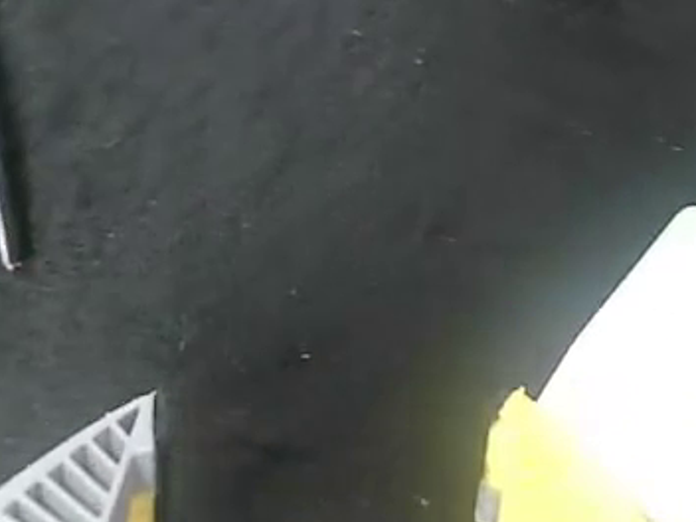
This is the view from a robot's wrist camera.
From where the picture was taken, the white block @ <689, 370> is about 13.8 cm away.
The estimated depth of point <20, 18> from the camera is 13.8 cm.
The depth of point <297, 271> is 14.7 cm.
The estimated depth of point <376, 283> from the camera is 15.0 cm.
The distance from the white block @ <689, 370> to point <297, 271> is 6.1 cm.
